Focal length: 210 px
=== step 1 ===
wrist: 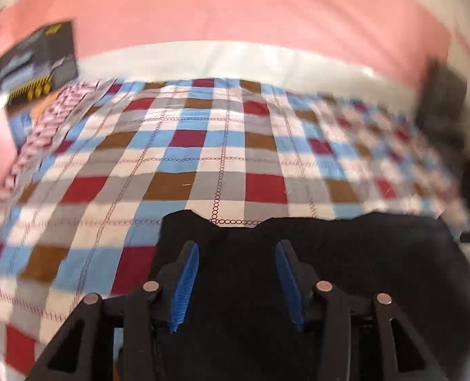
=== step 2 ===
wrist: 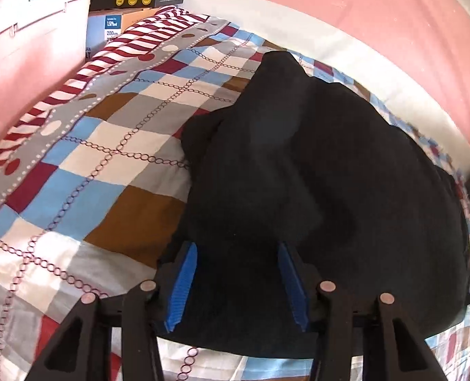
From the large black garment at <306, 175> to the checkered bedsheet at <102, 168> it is 187 millimetres.
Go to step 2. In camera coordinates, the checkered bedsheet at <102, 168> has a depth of 177 millimetres.
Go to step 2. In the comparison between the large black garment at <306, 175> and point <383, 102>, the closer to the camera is the large black garment at <306, 175>.
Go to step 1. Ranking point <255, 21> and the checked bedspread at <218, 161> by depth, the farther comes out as point <255, 21>.
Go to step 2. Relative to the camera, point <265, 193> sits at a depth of 135 millimetres.
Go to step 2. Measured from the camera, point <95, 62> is 286 millimetres away.
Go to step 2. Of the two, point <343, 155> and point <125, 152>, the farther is point <125, 152>.
